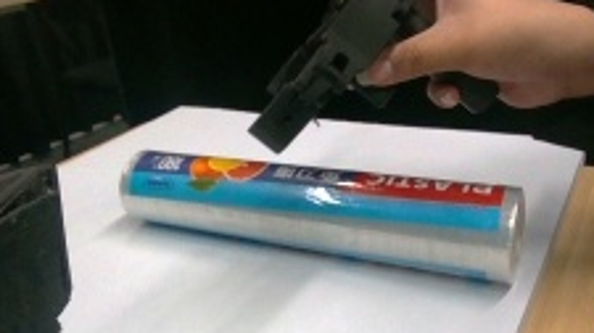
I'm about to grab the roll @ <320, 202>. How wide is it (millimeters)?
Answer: 56 mm
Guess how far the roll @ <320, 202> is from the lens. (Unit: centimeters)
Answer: 38.6 cm
